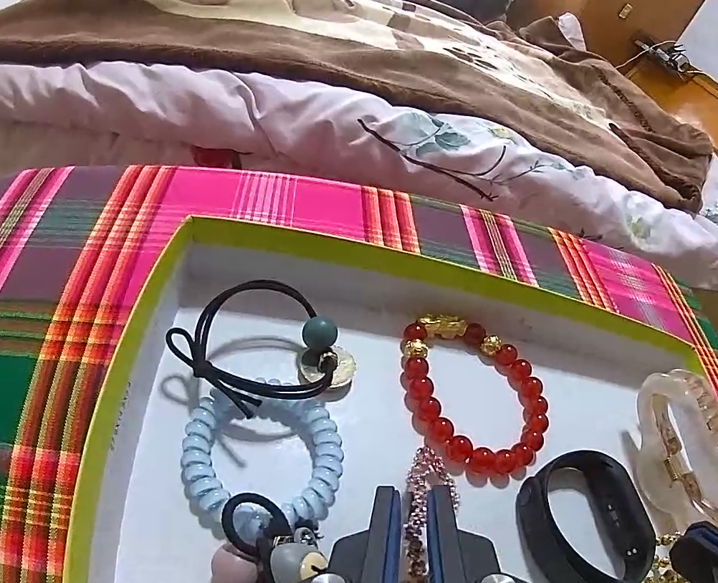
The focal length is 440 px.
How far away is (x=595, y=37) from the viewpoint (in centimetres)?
159.1

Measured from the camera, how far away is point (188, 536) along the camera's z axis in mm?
111

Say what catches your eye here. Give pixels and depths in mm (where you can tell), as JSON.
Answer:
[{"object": "white tray", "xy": [580, 362], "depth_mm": 207}, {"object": "black band", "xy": [587, 541]}, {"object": "brown blanket", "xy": [279, 48], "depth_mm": 541}, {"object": "pink rhinestone clip", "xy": [426, 469], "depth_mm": 142}, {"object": "blue spiral tie", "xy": [261, 447]}, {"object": "red bead bracelet", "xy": [473, 399]}]

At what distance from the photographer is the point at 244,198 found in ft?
0.758

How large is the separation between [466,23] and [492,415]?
184.5cm

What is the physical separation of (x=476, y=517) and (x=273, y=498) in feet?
0.237

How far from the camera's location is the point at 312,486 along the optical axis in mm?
128

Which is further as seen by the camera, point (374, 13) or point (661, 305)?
point (374, 13)

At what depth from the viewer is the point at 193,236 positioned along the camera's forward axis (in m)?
0.165

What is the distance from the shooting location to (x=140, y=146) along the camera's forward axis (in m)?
0.460

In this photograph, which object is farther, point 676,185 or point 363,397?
point 676,185

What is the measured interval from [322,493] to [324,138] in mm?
423

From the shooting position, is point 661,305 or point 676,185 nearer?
point 661,305

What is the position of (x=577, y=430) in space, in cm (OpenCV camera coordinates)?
(10.0, 6.2, 17.8)

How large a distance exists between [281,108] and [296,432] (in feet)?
1.371

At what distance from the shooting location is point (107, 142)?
0.446 meters

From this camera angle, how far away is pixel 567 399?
0.623 feet

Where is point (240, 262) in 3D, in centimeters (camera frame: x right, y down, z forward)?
(-4.8, -1.3, 17.4)
